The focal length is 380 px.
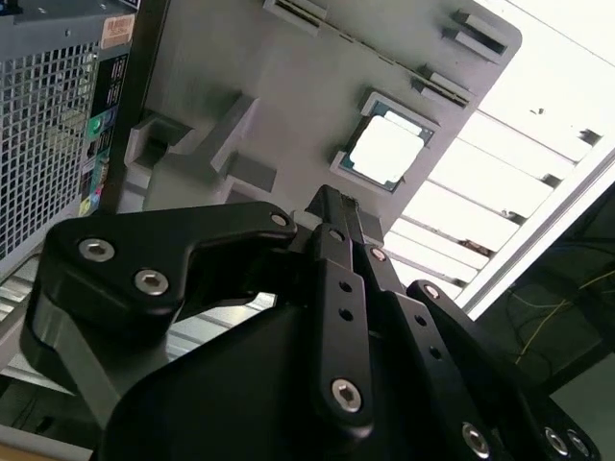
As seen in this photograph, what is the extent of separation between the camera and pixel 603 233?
1185 mm

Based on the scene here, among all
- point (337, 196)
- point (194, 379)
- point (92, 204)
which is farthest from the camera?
point (92, 204)

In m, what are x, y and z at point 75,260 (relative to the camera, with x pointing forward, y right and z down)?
(0.067, -0.041, 0.006)

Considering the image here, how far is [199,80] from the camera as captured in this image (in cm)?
26.7

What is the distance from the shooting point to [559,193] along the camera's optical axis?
1.008 ft

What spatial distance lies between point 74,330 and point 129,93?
24.2 cm

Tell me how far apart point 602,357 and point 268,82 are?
186.7cm

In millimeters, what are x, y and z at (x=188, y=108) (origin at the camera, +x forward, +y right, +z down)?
(278, -86, -88)

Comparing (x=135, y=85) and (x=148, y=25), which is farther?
(x=135, y=85)

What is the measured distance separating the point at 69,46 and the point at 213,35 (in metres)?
0.10

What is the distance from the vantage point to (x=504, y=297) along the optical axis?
1.40m

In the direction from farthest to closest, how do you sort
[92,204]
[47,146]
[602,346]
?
[602,346] > [92,204] > [47,146]

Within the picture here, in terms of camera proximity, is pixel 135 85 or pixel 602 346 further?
pixel 602 346

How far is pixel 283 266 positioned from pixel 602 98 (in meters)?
0.29

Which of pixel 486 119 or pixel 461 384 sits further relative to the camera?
pixel 486 119

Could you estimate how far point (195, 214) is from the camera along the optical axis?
97mm

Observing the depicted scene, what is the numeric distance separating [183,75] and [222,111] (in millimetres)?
36

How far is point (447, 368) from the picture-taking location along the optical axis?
0.263 ft

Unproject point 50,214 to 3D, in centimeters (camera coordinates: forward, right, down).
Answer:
(24.0, -16.3, -0.9)

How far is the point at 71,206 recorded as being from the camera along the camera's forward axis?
0.860 feet

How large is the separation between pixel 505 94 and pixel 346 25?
12.5 cm

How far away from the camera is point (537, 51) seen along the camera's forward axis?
10.02 inches

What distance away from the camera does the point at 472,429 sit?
2.61 inches
